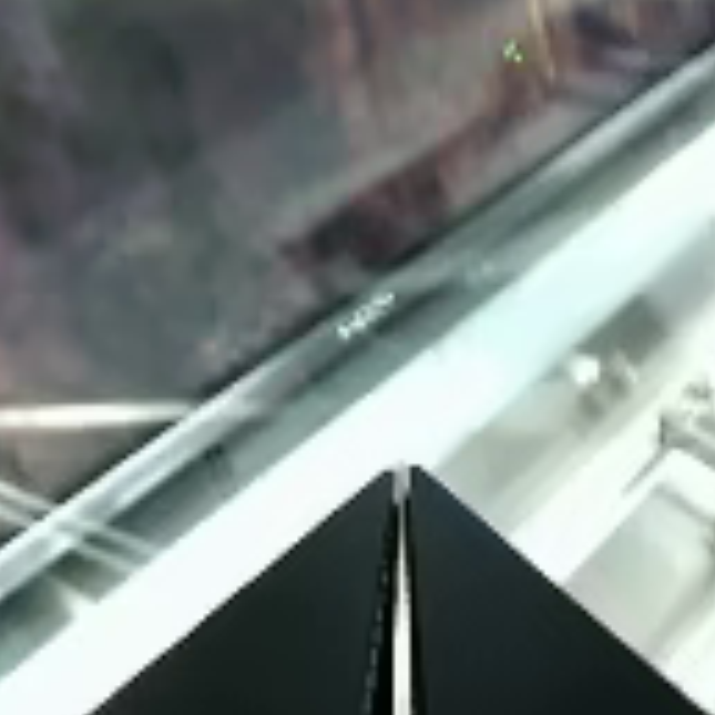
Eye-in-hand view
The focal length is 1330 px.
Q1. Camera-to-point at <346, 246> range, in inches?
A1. about 18.3 inches

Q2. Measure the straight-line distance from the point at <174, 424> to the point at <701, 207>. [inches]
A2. about 11.3 inches

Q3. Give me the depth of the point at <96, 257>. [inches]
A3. about 15.5 inches

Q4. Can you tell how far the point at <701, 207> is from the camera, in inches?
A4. about 23.5 inches

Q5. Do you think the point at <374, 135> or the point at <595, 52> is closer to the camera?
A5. the point at <374, 135>

